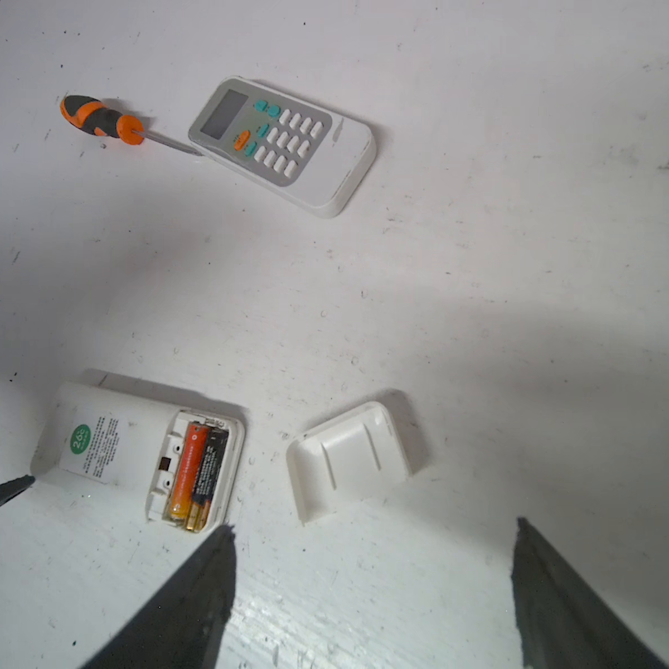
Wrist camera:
Query: Robot, how far are your fingertips from the white remote control, in centimeters? Tell me briefly.
Result: About 19.8 centimetres straight-line.
Query: Could you tell me the side and height adjustment to line the gripper up with the screwdriver, in centimeters? Answer in a sentence.
Result: Adjust 22.1 centimetres left and 9.7 centimetres up.
Query: Quick one: fingertip distance to the round green sticker, in centimeters? Tell me briefly.
Result: 19.7 centimetres, roughly.
Query: Robot self-check: advance 44 centimetres in gripper direction; still short of the screwdriver? True or false?
Result: false
